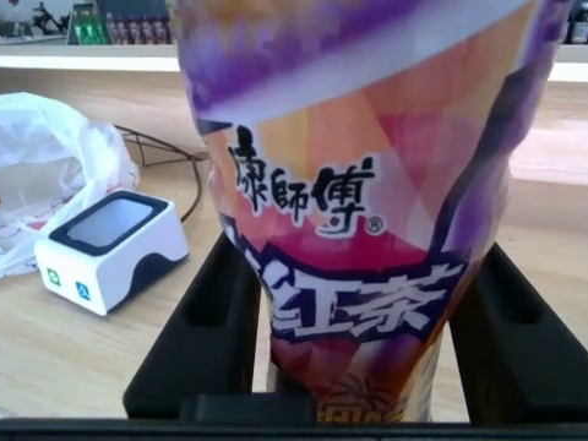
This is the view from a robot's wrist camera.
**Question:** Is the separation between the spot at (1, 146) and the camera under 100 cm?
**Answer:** Yes

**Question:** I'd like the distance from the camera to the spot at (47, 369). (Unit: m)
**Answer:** About 0.33 m from the camera.

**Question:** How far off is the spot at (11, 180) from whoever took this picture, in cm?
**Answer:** Approximately 60 cm.

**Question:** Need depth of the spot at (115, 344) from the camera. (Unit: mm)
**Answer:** 350 mm or so.

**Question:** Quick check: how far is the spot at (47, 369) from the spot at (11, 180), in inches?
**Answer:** Somewhere around 15 in.

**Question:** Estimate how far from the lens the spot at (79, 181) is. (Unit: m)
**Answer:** Roughly 0.60 m.

